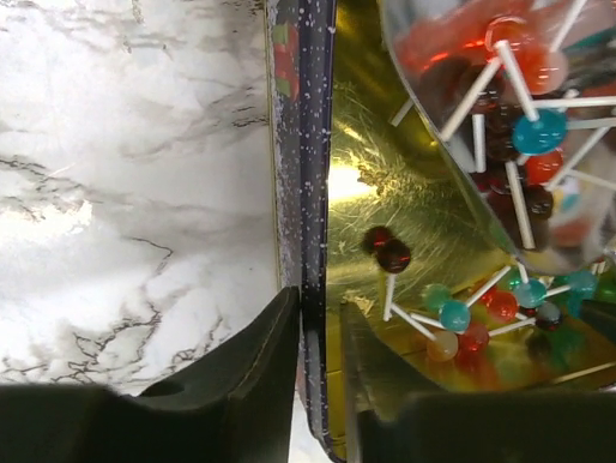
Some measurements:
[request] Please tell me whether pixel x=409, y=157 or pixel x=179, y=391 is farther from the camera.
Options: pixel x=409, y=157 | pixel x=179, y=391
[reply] pixel x=409, y=157
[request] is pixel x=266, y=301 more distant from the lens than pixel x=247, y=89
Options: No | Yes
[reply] Yes
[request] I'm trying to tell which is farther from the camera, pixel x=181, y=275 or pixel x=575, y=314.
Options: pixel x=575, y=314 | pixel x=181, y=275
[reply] pixel x=575, y=314
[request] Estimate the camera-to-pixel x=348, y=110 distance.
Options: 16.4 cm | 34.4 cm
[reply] 16.4 cm
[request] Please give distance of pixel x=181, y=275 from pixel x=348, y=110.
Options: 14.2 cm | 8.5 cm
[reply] 8.5 cm
